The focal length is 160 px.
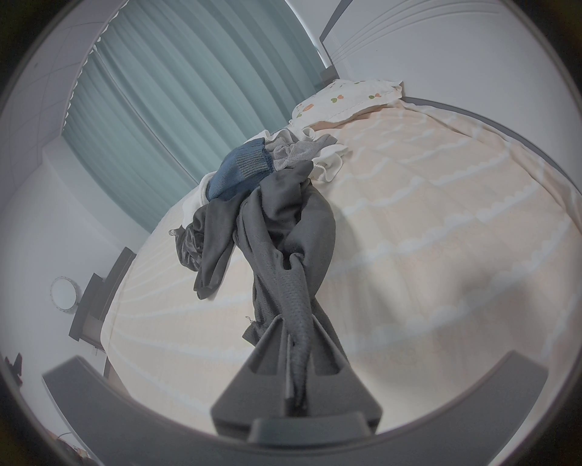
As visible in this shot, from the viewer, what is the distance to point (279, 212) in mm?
194

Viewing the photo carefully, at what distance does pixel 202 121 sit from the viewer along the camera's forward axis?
1.178 metres

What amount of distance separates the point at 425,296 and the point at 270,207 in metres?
0.187

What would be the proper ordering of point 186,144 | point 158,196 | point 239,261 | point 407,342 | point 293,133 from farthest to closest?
point 158,196 > point 186,144 > point 293,133 > point 239,261 > point 407,342

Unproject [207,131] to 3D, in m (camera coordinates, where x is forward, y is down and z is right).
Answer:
(1.252, -0.987, -0.808)

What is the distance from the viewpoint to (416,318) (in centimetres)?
9.5

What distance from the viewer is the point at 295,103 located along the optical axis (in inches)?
44.80

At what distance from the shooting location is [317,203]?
0.184 meters

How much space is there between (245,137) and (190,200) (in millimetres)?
1281

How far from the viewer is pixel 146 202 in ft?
5.848

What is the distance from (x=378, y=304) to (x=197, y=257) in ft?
1.038

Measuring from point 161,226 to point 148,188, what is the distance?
114.8 cm

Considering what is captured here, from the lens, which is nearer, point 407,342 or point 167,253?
point 407,342

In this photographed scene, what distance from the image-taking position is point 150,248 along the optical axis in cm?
80.7

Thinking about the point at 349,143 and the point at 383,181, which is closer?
the point at 383,181

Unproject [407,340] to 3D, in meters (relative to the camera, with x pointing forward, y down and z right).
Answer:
(0.088, 0.082, 0.090)

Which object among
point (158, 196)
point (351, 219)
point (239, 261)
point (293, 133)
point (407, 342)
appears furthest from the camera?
point (158, 196)

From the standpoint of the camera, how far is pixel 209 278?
255 mm

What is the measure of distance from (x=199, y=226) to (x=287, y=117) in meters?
1.389

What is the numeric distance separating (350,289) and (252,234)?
11.6 cm

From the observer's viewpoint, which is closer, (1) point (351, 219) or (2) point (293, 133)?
(1) point (351, 219)

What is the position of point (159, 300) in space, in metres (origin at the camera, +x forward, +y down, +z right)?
(0.330, 0.181, -0.356)

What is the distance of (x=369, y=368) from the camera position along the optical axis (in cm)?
9.0
